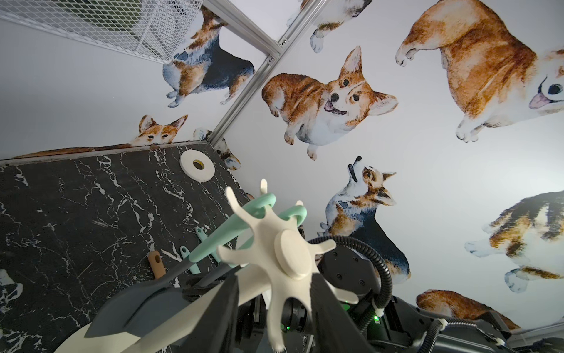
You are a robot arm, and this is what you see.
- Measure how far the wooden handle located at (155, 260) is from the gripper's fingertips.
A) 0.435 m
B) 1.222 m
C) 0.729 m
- A
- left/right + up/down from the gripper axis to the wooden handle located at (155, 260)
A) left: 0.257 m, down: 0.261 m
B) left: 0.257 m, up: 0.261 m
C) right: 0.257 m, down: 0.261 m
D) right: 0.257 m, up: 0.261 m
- A
